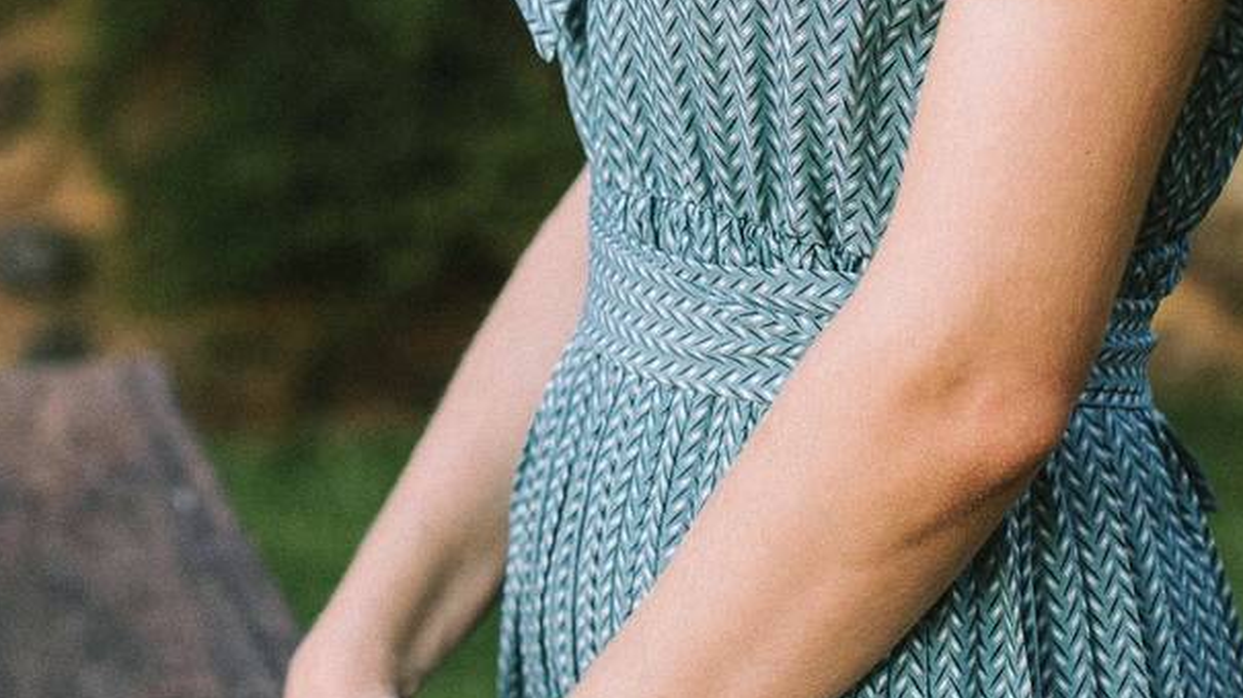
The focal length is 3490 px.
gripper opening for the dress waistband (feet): 0.2
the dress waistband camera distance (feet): 5.2
